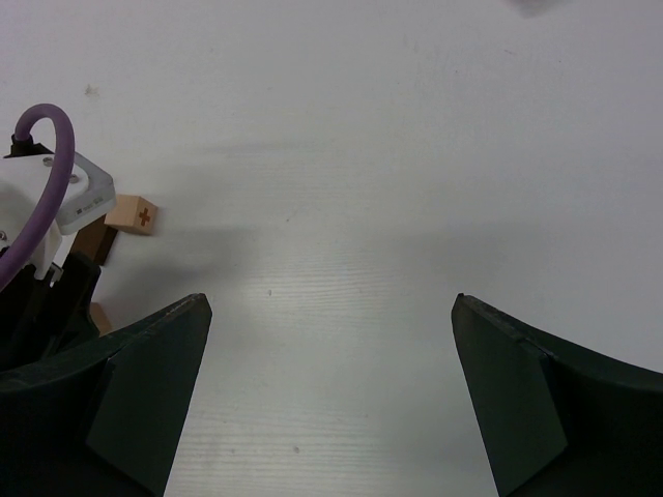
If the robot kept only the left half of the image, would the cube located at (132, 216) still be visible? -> yes
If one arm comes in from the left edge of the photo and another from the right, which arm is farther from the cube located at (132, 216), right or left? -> right
